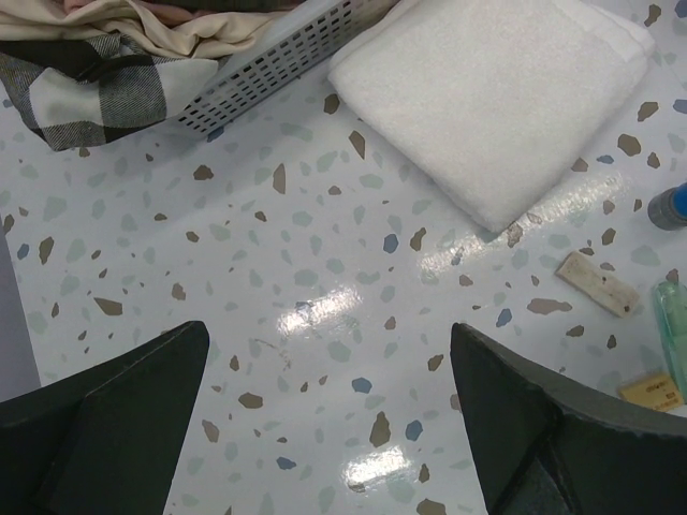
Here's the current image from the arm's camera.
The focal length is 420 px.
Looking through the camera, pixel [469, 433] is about 4.9 inches away.
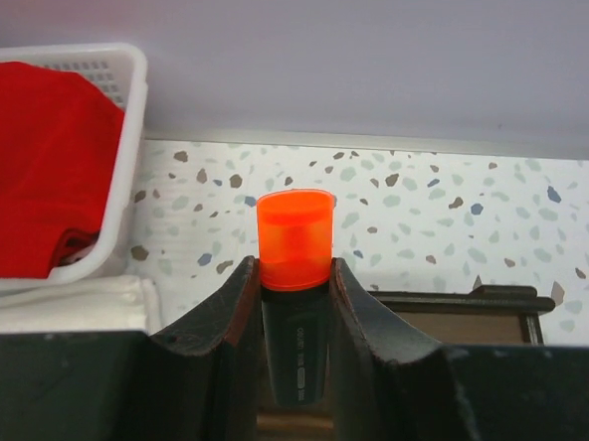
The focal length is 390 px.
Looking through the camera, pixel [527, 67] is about 15.1 inches away.
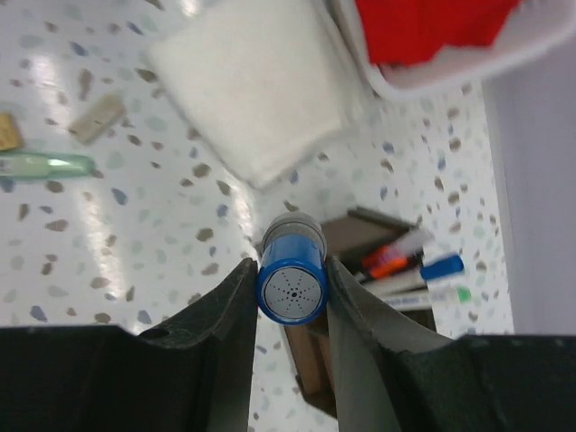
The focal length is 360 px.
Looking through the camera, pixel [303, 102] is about 14.9 inches away.
